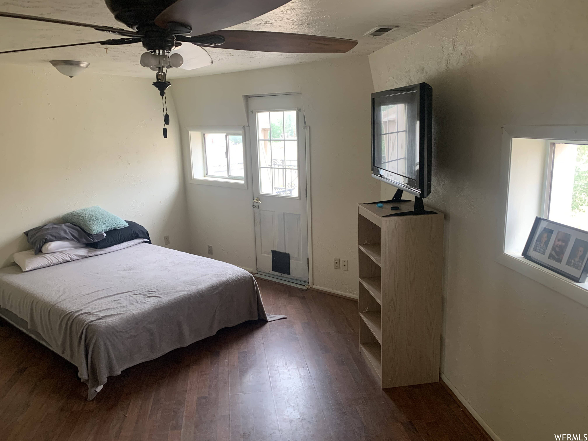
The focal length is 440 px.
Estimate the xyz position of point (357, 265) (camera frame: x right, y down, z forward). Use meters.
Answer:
(0.59, 0.42, 4.10)

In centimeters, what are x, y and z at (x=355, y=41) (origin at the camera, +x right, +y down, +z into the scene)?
(29, -85, 209)

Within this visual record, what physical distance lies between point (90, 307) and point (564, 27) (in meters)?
2.98

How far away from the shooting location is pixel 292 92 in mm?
4164

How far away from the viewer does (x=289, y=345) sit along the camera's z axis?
131 inches

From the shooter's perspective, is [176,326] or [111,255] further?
[111,255]

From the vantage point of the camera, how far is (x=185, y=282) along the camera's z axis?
133 inches

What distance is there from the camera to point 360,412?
2.53 meters

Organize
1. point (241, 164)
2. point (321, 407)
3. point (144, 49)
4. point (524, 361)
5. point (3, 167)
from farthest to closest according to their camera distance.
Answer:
point (241, 164) → point (3, 167) → point (144, 49) → point (321, 407) → point (524, 361)

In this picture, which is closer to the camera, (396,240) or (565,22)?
(565,22)

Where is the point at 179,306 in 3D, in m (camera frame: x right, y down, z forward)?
(-0.81, 0.61, 3.13)

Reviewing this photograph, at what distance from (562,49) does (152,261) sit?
332 cm

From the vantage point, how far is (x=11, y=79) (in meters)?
3.74

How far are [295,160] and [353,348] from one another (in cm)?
196

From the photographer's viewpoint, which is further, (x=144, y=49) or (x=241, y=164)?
(x=241, y=164)

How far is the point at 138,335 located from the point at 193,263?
1.00 meters

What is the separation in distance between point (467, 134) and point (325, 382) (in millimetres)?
1734

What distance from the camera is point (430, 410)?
2.53 meters

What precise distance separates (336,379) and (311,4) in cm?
220

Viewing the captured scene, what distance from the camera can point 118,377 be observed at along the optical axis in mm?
2963

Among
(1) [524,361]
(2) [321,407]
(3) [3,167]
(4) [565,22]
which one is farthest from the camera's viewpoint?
(3) [3,167]

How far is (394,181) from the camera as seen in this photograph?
2.80 m

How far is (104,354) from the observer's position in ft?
8.91
